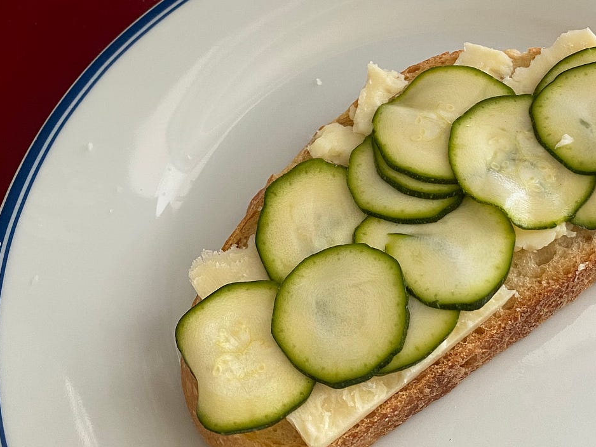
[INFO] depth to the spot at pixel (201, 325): 30.3 centimeters.
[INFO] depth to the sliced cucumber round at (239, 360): 30.0 centimeters.
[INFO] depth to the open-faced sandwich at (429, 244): 31.7 centimeters.
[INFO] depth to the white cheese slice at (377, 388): 30.5 centimeters.
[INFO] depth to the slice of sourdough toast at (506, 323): 32.8 centimeters.
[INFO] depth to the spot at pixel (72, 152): 34.2 centimeters.
